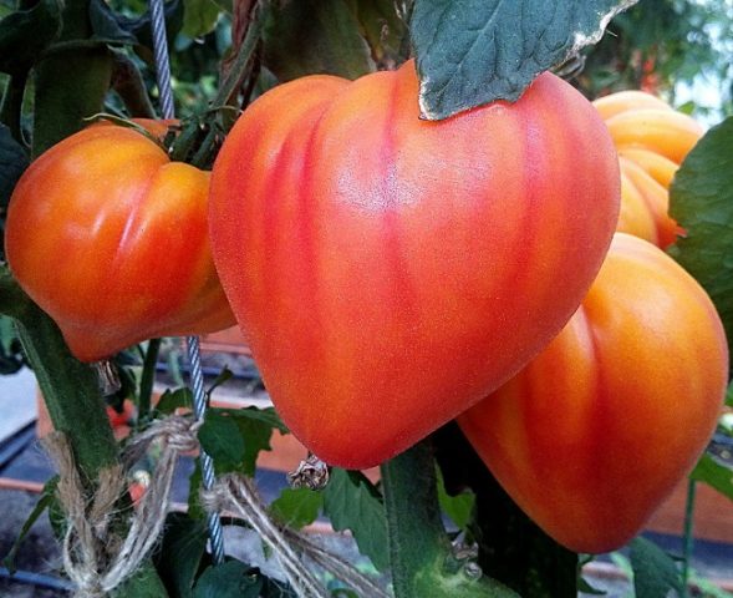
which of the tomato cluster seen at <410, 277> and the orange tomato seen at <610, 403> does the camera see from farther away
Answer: the orange tomato
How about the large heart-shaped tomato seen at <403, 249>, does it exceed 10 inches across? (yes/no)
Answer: no
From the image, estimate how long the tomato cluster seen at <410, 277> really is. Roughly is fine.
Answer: about 7 inches
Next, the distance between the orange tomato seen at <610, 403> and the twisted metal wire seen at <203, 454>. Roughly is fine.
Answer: about 7 inches
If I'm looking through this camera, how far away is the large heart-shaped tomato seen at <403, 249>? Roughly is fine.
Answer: about 11 inches
